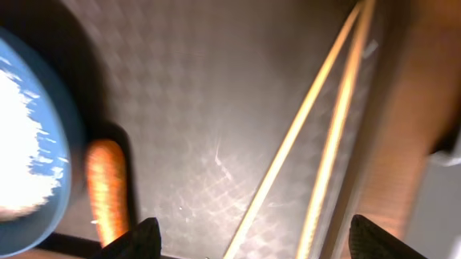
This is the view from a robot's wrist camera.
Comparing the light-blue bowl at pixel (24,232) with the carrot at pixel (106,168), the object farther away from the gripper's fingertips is the light-blue bowl.
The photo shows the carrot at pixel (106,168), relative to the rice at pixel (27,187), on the right.
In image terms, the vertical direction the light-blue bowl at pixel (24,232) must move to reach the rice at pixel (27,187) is up.
